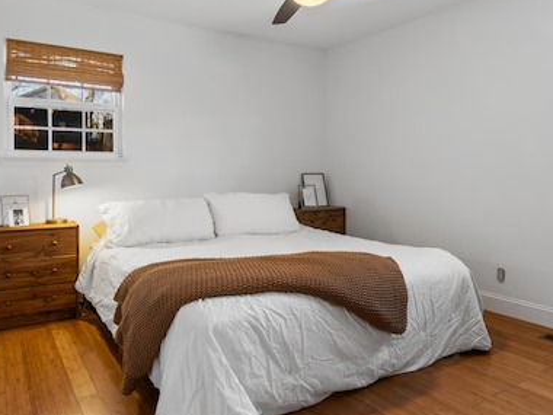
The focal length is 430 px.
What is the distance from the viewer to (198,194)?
13.4ft

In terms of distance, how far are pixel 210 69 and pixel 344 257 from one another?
249 cm

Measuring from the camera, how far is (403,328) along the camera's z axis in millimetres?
2334

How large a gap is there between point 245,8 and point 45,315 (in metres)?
2.88

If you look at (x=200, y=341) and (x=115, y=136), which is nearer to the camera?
(x=200, y=341)

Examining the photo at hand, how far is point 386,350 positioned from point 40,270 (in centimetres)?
234

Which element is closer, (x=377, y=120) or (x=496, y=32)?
(x=496, y=32)

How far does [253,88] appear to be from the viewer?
4397mm

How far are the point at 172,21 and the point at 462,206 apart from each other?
301 centimetres

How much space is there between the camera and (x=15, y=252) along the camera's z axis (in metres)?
2.85

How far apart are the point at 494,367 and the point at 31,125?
11.8 feet

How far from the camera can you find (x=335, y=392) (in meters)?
2.26

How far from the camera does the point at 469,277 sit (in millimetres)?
2732

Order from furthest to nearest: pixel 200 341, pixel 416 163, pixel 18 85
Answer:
pixel 416 163 > pixel 18 85 > pixel 200 341

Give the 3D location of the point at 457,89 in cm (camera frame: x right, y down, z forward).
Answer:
(149, -99, 366)

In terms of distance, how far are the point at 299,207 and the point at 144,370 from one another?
2.89 metres

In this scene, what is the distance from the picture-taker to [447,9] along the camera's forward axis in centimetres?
367

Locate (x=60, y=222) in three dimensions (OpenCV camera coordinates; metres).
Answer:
(-1.67, 0.11, 3.18)

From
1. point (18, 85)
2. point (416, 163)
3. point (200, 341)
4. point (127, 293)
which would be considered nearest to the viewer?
point (200, 341)

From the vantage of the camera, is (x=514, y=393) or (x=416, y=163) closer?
(x=514, y=393)

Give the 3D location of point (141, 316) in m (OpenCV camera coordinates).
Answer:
(-0.61, 0.48, 1.91)

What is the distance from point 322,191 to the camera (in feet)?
16.0

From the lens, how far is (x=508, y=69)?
3332mm
